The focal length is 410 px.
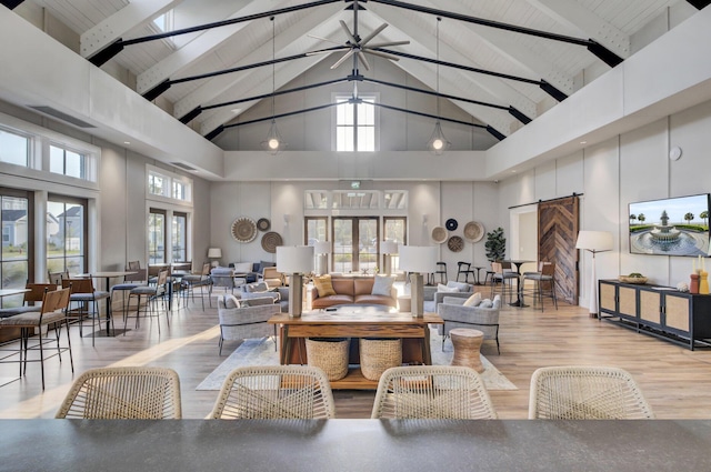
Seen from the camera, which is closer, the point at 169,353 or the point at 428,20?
the point at 169,353

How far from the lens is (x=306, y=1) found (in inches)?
368

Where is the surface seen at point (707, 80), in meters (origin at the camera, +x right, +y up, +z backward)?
(4.04, 1.79, -4.71)

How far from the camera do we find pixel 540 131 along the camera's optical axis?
348 inches

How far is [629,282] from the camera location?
6613mm

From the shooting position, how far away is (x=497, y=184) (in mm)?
13234

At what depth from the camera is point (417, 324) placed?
4.01 meters

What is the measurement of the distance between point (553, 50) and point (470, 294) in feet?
17.1

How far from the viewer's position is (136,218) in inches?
348

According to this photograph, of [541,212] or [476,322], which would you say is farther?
[541,212]

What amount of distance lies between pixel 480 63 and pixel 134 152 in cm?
811

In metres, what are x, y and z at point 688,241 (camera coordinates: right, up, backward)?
(4.69, -0.08, -5.77)

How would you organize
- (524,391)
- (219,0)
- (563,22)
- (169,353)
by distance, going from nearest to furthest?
(524,391), (169,353), (563,22), (219,0)

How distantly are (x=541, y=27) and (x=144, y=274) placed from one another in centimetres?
877

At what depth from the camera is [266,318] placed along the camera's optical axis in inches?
217

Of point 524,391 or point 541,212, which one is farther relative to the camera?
point 541,212

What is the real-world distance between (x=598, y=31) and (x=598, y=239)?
3340 millimetres

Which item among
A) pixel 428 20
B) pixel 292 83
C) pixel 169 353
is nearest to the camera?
pixel 169 353

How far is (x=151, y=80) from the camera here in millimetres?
7883

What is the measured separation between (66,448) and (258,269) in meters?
11.6

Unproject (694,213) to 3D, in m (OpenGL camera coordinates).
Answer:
(4.65, 0.30, -5.61)

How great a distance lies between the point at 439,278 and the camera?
13.3 m

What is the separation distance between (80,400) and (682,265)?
7.24m
